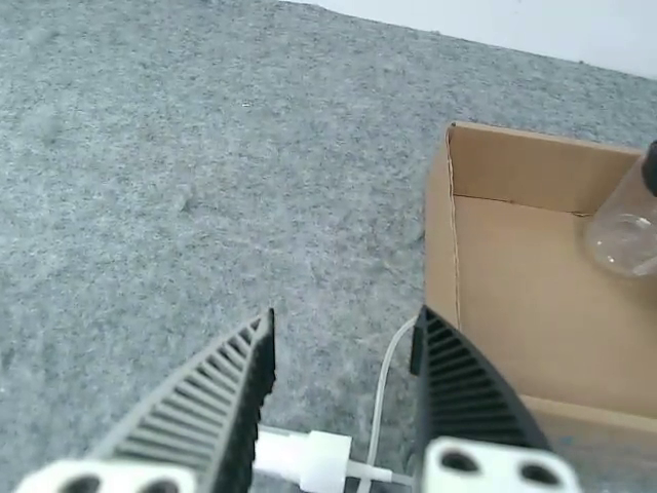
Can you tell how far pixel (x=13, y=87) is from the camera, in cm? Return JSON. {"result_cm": 30.9}
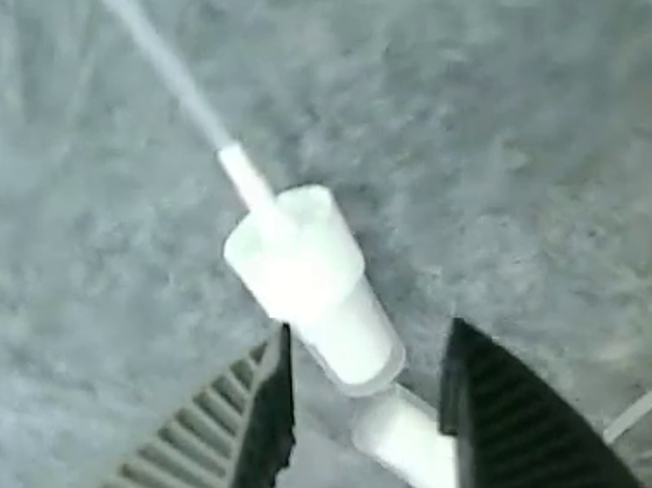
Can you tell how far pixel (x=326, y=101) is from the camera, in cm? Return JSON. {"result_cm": 15.1}
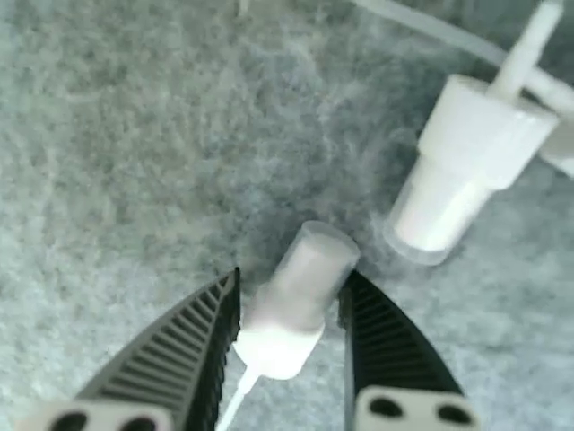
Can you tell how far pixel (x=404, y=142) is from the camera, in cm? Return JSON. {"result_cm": 12.7}
